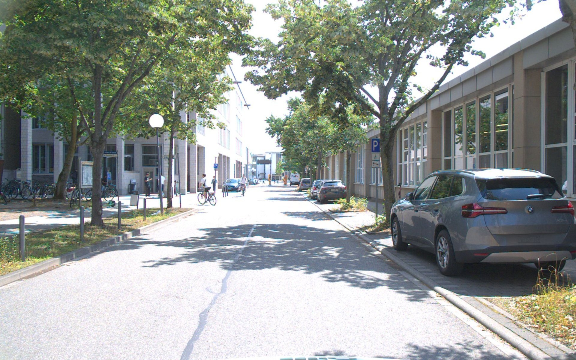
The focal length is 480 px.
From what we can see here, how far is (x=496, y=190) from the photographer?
23.5ft

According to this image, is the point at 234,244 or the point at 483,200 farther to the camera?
the point at 234,244

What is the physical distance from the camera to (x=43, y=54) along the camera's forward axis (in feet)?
40.3

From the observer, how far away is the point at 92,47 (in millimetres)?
11416

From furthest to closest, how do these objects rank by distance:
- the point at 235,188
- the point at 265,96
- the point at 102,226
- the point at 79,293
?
the point at 235,188, the point at 265,96, the point at 102,226, the point at 79,293

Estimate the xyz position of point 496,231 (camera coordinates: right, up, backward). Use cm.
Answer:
(280, -72, -665)

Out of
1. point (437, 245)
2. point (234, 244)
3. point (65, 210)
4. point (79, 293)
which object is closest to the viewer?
point (79, 293)

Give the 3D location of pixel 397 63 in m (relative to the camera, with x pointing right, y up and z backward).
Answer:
(3.17, 3.27, -14.61)

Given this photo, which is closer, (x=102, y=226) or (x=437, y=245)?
(x=437, y=245)

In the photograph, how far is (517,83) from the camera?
1284 centimetres

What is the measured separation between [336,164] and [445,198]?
49763 mm

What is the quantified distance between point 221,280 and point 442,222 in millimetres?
3672

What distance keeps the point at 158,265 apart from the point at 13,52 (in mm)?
7014

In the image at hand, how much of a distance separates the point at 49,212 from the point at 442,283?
55.8 ft

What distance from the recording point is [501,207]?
6.64 m

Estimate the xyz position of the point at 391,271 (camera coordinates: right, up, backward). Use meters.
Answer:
(1.67, -1.54, -8.22)

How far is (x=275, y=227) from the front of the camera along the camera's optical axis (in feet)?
51.6

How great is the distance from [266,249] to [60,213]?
479 inches

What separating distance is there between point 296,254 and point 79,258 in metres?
4.34

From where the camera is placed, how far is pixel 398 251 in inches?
412

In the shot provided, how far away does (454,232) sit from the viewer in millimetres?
7547

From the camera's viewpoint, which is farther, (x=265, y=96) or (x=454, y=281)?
(x=265, y=96)

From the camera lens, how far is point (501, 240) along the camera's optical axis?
664 cm
